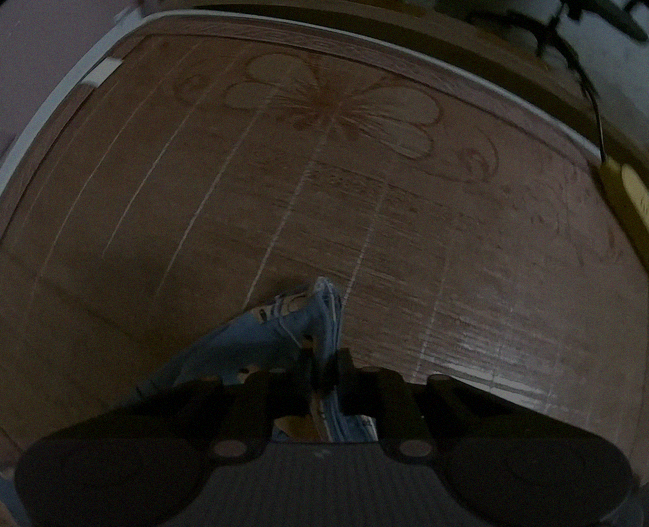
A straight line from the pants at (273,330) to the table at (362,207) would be 11.3 centimetres long.
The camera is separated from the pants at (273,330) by 17.7 centimetres.
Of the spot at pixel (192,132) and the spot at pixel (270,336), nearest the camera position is the spot at pixel (270,336).
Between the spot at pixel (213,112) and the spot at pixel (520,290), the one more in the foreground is the spot at pixel (520,290).
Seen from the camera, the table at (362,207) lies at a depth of 23.1 centimetres.
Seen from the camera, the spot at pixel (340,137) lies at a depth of 25.0 centimetres.
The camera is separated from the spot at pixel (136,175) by 22.8 centimetres.
